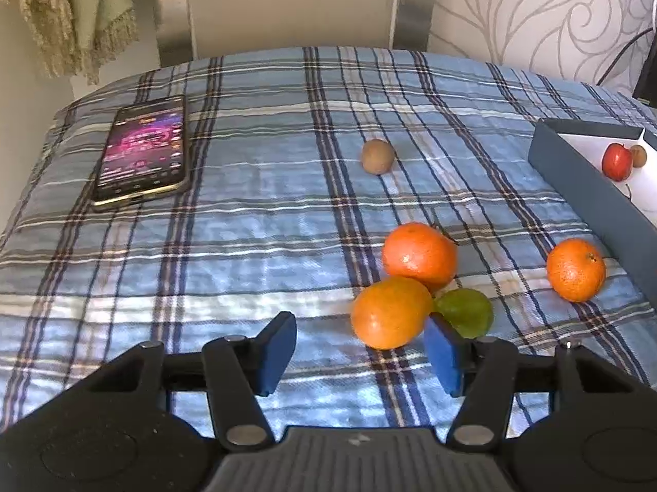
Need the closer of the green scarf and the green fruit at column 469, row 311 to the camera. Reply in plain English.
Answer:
It's the green fruit.
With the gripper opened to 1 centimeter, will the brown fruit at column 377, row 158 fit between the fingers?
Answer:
No.
